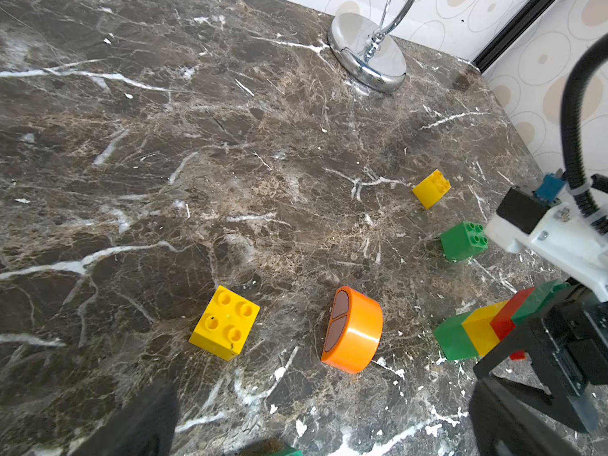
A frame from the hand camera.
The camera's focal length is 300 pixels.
<question>Let me know the depth of the yellow square brick at (225,322). [cm] Round it. Spell it out.</question>
<answer>nineteen centimetres</answer>
<question>Say which is more distant from the camera: the spot at (3,315) or the spot at (257,233).</question>
<answer>the spot at (257,233)</answer>
<question>The yellow square brick at (225,322) from the spot at (175,306), distance in cm? Round it. Spell it out.</question>
<answer>five centimetres</answer>
<question>Say the depth of the spot at (222,185). [cm] Round it. Spell it out.</question>
<answer>twenty-eight centimetres</answer>
<question>Along the camera's viewing axis, how much farther is the spot at (545,39) than the spot at (175,306) in cm? Round it. Spell it out.</question>
<answer>forty-two centimetres</answer>
<question>Which of these is closer to the viewer: the spot at (5,197) or the spot at (571,11)?</question>
<answer>the spot at (5,197)</answer>
<question>what's the real distance the spot at (257,233) to the spot at (571,11)
[cm] Round it. Spell it out.</question>
<answer>eighty-three centimetres</answer>
